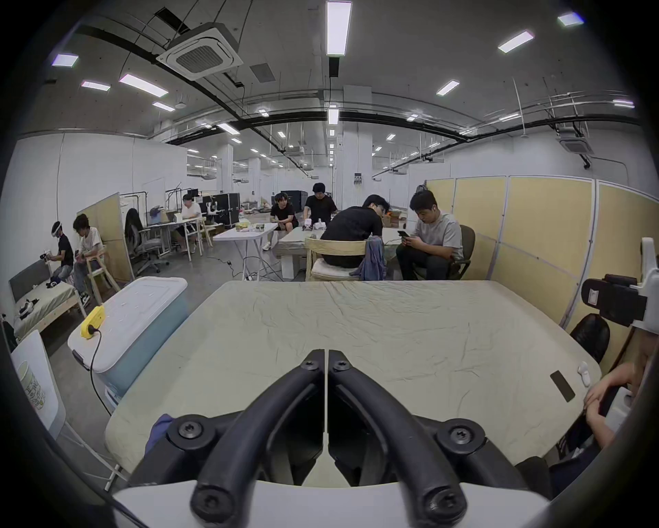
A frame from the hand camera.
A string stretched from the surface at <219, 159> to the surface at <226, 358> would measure 8.37m.
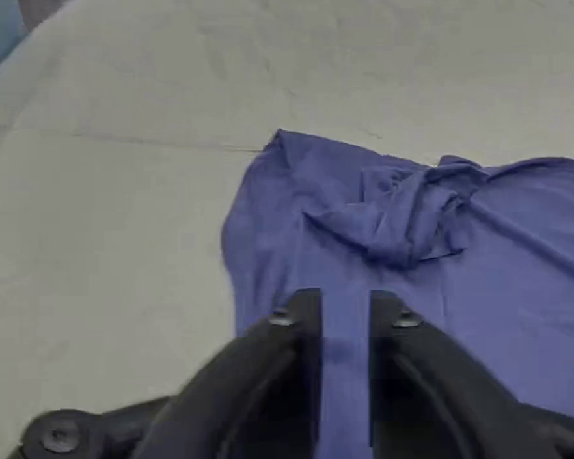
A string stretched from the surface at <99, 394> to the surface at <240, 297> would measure 0.14m.
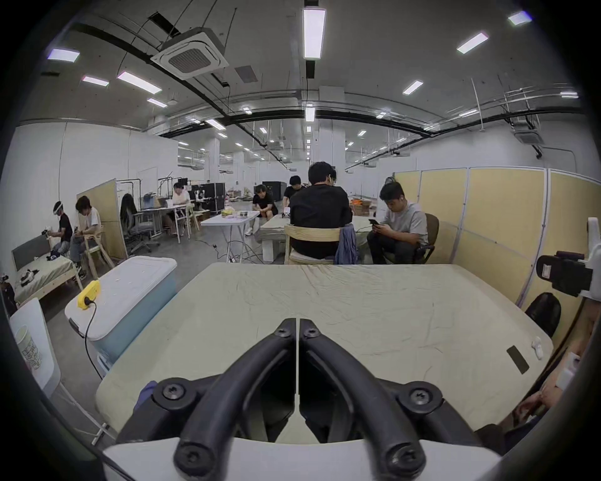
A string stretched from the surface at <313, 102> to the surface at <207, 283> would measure 7.02m.
